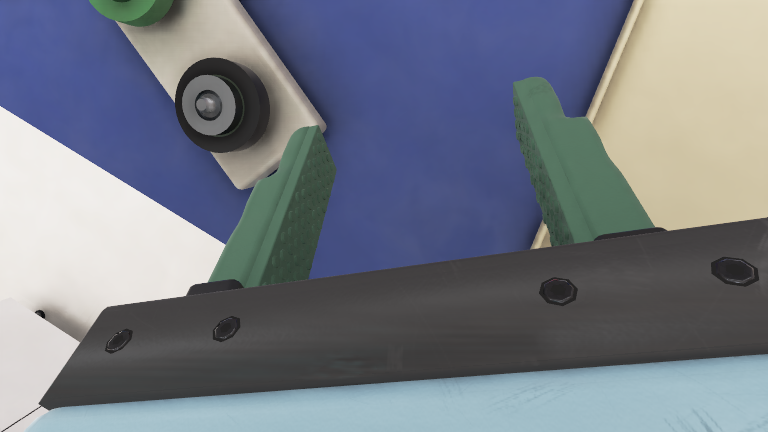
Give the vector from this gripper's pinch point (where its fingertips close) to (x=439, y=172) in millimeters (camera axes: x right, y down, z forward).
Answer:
(24, 2, 126)

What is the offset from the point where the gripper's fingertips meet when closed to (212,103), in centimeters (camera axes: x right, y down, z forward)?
(-10.4, -3.1, 8.3)

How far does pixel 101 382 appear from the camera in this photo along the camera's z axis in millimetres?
67

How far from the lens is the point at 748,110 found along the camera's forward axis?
0.768ft

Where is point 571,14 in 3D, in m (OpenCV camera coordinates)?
(0.106, -0.114, 0.245)

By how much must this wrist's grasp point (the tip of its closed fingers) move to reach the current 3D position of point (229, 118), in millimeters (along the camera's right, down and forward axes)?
(-95, -23, 85)

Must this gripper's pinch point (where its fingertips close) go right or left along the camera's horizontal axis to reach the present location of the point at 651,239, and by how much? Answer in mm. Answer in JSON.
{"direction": "right", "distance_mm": 26}

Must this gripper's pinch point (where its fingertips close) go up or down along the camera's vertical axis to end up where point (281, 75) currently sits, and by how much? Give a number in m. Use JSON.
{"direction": "up", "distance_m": 0.055}

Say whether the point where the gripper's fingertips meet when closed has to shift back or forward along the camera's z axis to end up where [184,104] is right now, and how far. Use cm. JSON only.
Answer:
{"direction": "forward", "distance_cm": 8.8}

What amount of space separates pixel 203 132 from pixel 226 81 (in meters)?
0.031

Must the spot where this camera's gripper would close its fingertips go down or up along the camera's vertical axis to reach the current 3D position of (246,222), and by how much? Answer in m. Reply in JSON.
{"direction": "down", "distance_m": 0.032}

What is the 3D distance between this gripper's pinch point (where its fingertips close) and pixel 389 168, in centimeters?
13.2

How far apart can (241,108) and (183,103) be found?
1.25 inches

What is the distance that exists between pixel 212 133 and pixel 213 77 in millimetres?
30

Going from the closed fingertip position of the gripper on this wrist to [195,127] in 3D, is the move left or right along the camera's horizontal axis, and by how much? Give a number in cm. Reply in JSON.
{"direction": "left", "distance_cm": 11.6}

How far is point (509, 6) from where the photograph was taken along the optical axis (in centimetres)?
25.0

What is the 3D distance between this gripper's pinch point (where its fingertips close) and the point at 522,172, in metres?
0.138

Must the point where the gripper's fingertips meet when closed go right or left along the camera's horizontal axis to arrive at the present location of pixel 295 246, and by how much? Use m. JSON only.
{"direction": "left", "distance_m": 0.035}

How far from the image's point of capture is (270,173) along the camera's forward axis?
289 mm

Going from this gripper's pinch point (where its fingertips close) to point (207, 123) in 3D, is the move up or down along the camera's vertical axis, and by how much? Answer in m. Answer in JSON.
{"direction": "up", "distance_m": 0.021}
